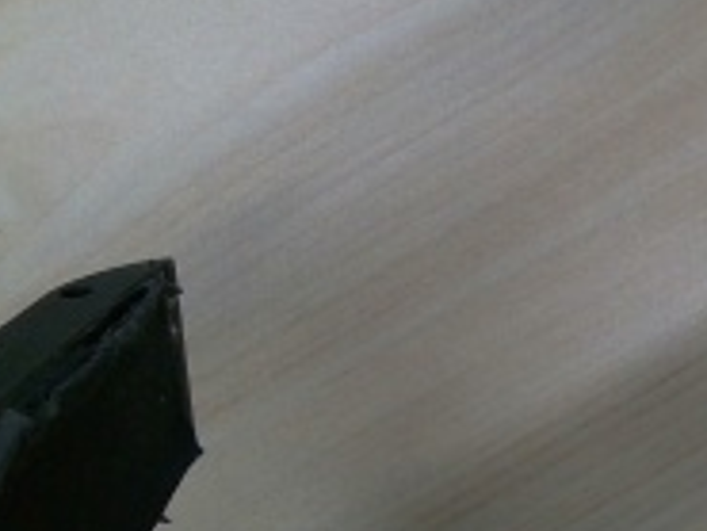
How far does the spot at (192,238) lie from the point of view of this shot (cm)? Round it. approx. 14cm
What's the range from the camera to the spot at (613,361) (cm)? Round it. approx. 12cm
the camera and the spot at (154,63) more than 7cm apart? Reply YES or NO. YES
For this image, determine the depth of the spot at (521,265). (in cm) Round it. approx. 13cm
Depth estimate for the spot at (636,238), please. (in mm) approx. 126mm
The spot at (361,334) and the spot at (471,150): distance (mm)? approx. 34mm
